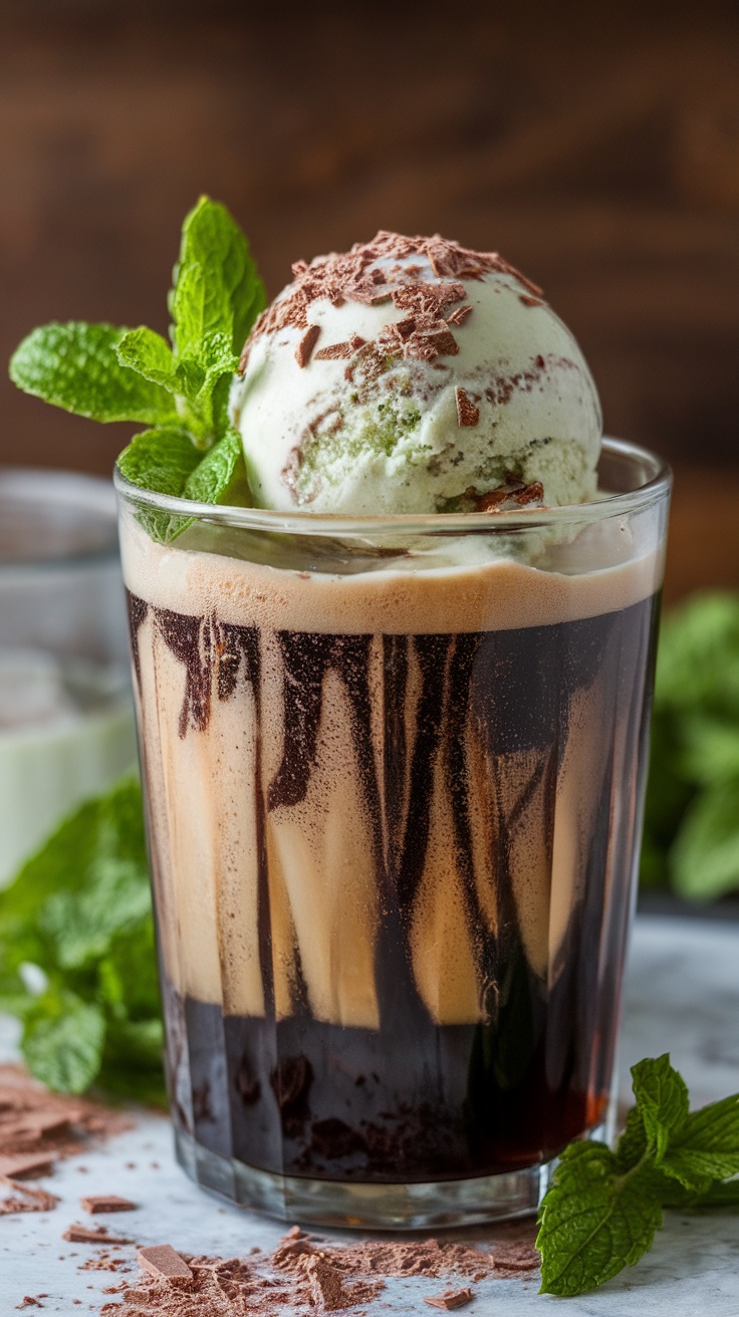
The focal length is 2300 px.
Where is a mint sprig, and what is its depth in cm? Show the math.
Pixel: (165, 370)
Opposite edges: (144, 523), (212, 202)
Size in pixels = √((212 − 144)² + (523 − 202)²) = 328 px
True size ≈ 5.4 cm
Distance from the camera = focal length × true size ÷ size in pixels = 2300 × 5.4 ÷ 328 = 37.9 cm
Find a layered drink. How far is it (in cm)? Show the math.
Pixel: (383, 720)
Opposite edges: (342, 253), (422, 1225)
Size in pixels = √((422 − 342)² + (1225 − 253)²) = 975 px
True size ≈ 15.2 cm
Distance from the camera = focal length × true size ÷ size in pixels = 2300 × 15.2 ÷ 975 = 35.9 cm
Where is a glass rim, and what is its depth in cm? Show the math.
Pixel: (418, 519)
Opposite edges: (126, 499), (667, 492)
Size in pixels = √((667 − 126)² + (499 − 492)²) = 541 px
True size ≈ 8.0 cm
Distance from the camera = focal length × true size ÷ size in pixels = 2300 × 8.0 ÷ 541 = 34.0 cm
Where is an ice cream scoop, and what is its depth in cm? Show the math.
Pixel: (415, 387)
Opposite edges: (236, 376), (596, 398)
Size in pixels = √((596 − 236)² + (398 − 376)²) = 361 px
True size ≈ 5.6 cm
Distance from the camera = focal length × true size ÷ size in pixels = 2300 × 5.6 ÷ 361 = 35.7 cm
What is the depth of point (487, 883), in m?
0.356
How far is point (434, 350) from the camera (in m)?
0.348
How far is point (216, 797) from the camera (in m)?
0.361
